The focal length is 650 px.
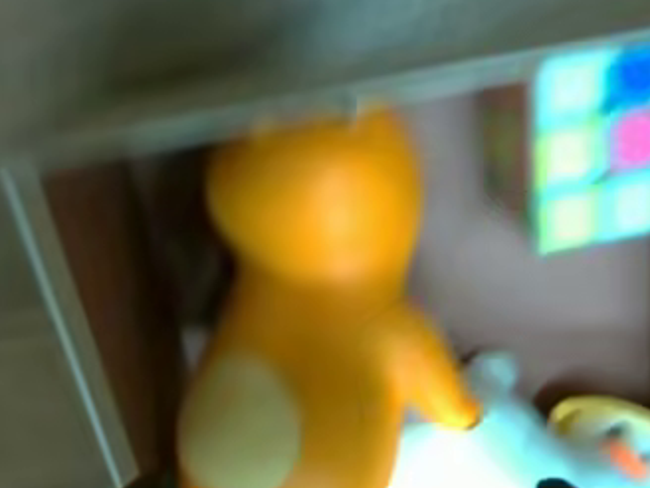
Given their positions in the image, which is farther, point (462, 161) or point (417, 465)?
point (462, 161)

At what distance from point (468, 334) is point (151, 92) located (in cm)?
14.7

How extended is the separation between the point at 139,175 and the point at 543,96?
0.441 feet

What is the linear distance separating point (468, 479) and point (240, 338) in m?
0.085

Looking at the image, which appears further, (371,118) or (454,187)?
(454,187)

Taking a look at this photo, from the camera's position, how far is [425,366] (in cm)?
17.7

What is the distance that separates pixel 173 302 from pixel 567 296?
152 millimetres

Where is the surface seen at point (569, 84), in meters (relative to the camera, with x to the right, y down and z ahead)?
(0.065, -0.042, 0.168)

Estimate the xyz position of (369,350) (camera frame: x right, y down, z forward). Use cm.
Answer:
(1.2, 2.9, 17.3)

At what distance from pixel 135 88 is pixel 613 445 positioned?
0.206m

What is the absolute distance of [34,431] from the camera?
10.10 inches

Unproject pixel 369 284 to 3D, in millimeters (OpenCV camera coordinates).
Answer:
(12, 11, 176)

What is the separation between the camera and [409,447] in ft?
0.633

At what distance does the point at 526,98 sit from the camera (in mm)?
174

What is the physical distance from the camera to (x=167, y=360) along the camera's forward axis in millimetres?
220

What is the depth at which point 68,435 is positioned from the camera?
0.847 feet

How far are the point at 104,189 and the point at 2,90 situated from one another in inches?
2.34

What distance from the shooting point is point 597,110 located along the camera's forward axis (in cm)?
17.0

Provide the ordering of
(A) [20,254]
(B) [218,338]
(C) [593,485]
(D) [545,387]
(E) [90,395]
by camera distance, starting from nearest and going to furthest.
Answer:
1. (E) [90,395]
2. (B) [218,338]
3. (C) [593,485]
4. (A) [20,254]
5. (D) [545,387]

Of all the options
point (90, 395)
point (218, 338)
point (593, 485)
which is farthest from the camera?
point (593, 485)

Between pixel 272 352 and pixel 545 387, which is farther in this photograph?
pixel 545 387

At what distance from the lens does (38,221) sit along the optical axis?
0.144 metres

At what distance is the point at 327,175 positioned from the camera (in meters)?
0.169
